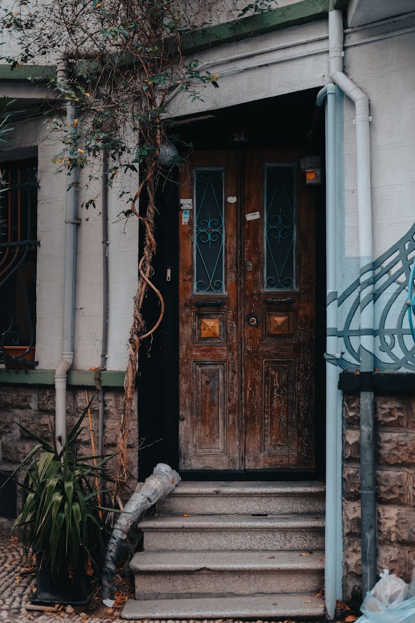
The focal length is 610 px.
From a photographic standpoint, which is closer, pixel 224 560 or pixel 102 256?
pixel 224 560

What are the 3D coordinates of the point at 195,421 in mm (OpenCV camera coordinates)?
(-101, 935, 5164)

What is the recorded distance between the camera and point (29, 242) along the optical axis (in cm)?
555

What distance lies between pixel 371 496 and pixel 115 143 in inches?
121

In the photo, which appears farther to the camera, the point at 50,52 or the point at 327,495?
the point at 50,52

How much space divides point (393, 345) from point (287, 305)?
1271 mm

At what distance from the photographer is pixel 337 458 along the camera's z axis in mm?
4074

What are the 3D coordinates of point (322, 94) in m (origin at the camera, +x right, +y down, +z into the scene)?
(0.81, -1.53, 4.28)

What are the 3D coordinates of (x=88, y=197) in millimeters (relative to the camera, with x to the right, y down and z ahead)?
(-1017, -972, 5211)

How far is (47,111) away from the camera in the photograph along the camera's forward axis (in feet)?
16.9

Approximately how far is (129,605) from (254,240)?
2940mm

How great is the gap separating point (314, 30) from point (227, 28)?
0.68 metres

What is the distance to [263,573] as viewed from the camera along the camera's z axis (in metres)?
4.18

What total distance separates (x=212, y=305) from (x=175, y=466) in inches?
54.7

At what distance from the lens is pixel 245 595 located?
4.17 meters

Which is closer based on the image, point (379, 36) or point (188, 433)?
point (379, 36)

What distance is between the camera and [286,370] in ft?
16.7

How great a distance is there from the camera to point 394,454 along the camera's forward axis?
3.92 meters

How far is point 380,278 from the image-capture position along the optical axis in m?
4.02

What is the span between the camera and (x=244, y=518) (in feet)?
15.1

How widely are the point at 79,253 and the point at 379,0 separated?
298cm
